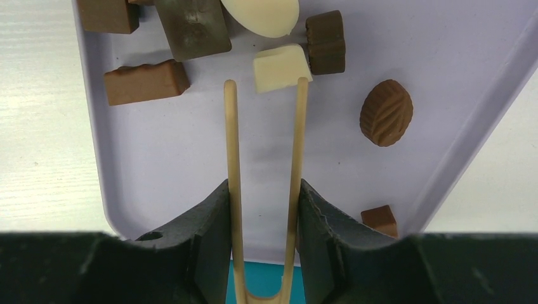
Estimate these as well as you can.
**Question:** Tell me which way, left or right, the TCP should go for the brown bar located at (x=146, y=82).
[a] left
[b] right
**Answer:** [a]

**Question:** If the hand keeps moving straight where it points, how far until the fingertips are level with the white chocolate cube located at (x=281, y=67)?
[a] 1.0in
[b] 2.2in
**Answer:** [a]

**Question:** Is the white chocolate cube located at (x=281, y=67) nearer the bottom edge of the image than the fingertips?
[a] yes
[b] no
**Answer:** [b]

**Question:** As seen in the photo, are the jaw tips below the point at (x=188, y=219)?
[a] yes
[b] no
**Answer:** [b]

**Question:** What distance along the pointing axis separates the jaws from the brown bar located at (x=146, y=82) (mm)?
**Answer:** 25mm

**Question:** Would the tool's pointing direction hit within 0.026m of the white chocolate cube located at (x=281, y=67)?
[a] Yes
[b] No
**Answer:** [b]

